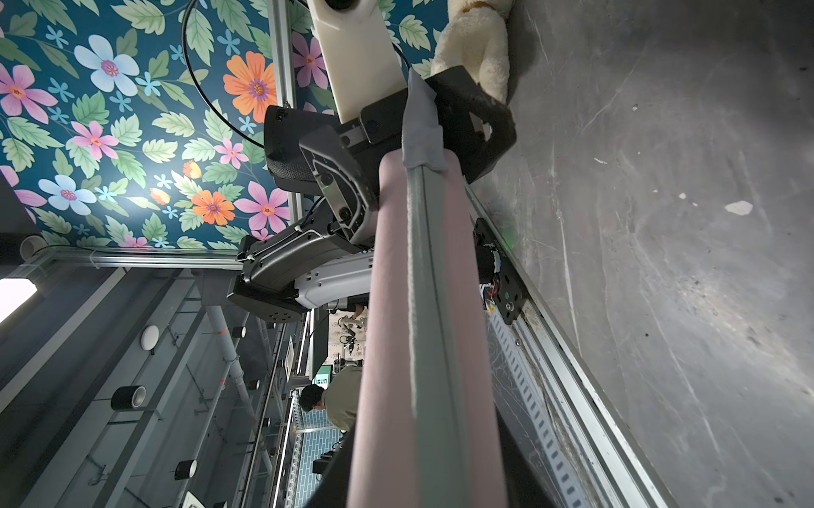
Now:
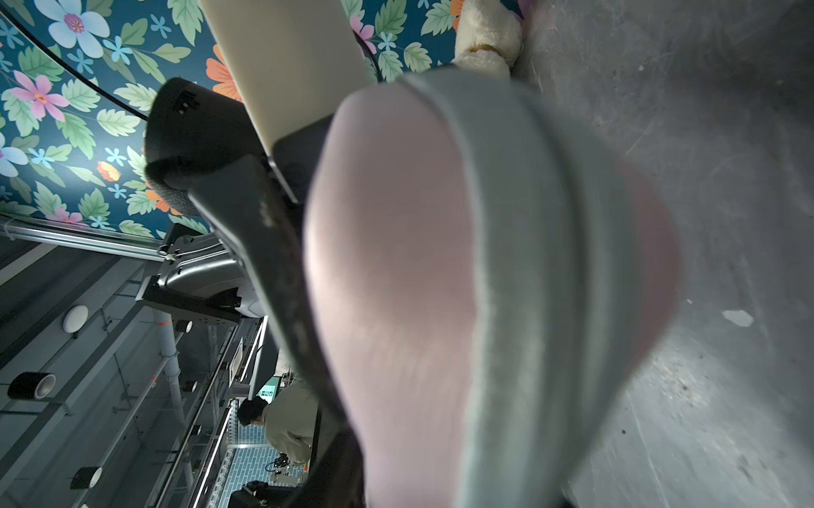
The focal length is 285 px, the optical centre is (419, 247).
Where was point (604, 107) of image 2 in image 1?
[601, 38]
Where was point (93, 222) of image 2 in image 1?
[156, 243]
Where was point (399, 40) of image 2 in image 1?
[393, 16]
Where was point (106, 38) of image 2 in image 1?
[137, 76]
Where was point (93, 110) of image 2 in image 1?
[139, 144]
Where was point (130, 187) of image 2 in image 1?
[180, 206]
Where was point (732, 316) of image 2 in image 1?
[734, 208]
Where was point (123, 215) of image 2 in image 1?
[179, 233]
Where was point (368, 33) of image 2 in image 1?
hidden
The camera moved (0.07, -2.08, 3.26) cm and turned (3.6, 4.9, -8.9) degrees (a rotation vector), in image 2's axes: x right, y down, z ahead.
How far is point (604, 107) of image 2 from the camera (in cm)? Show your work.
Same point in image 1: (601, 38)
Lens distortion: small, but non-square pixels can throw off triangulation
Depth: about 29.5 cm
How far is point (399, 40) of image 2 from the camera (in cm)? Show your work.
Same point in image 1: (393, 16)
Lens distortion: small, but non-square pixels can throw off triangulation
Depth: about 53.3 cm
